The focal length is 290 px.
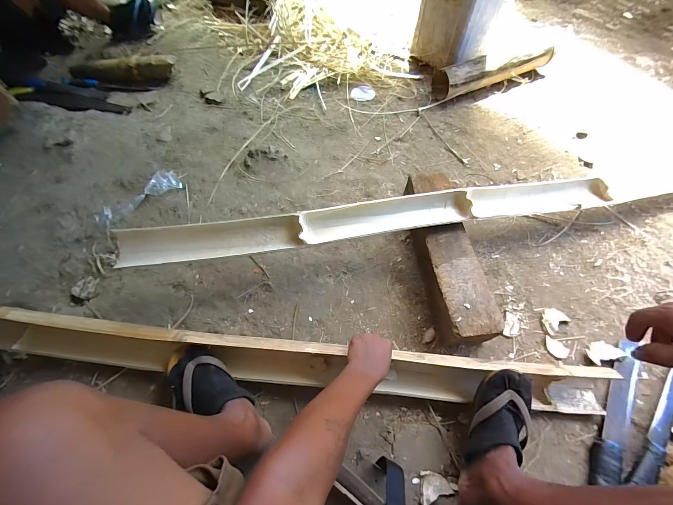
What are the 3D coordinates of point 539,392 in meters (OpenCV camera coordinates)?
(0.412, 0.284, 0.598)

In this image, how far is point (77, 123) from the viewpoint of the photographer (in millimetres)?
1023

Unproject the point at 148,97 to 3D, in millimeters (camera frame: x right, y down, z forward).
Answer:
(-699, -578, 1094)

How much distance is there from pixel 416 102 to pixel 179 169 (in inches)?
33.59

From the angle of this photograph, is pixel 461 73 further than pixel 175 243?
Yes

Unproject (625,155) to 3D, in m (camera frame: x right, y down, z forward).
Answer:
(0.928, -0.312, 0.948)

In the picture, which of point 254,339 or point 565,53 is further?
point 565,53

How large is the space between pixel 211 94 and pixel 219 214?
57.6 cm

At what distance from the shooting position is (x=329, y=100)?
3.620ft

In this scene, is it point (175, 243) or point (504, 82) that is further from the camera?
point (504, 82)

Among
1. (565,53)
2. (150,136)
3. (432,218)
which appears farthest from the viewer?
(565,53)

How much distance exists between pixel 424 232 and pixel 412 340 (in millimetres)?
262

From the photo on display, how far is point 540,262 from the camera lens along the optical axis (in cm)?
77.1

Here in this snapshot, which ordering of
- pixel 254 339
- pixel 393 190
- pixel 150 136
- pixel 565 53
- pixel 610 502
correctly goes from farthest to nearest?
pixel 565 53
pixel 150 136
pixel 393 190
pixel 254 339
pixel 610 502

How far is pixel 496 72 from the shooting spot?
1045 mm

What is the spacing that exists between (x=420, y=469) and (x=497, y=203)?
60.7 cm

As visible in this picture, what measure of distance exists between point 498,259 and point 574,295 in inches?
7.57

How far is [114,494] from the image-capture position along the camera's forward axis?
0.620 feet

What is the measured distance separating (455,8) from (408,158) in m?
0.548

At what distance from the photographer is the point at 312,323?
2.309 ft

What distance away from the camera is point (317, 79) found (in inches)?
44.78

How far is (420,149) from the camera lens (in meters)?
0.967

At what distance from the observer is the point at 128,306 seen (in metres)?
0.711
